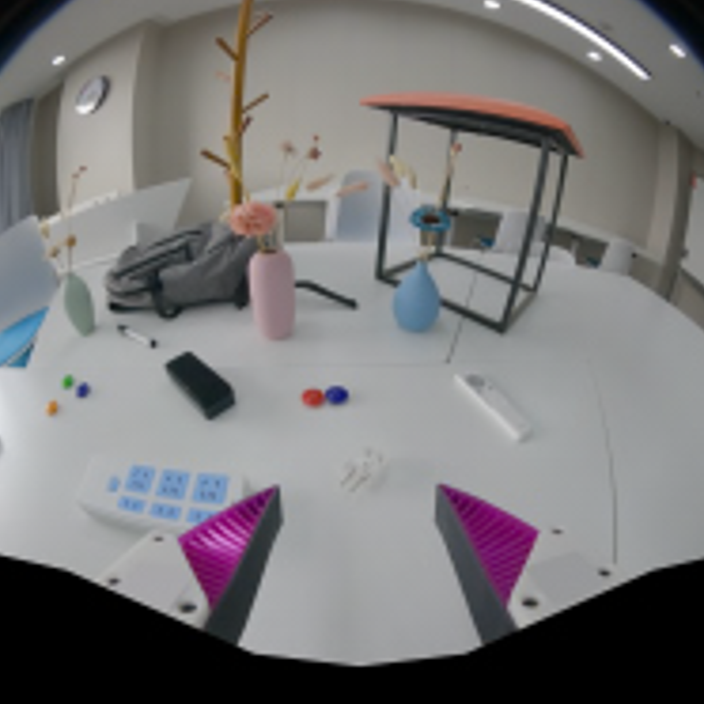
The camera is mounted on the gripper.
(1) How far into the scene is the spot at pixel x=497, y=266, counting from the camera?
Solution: 99.9 cm
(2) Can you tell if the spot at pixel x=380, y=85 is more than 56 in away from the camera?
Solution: yep
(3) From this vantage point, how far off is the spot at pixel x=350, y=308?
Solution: 69.9 cm
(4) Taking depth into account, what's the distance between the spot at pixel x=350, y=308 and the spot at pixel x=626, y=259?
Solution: 329.9 cm
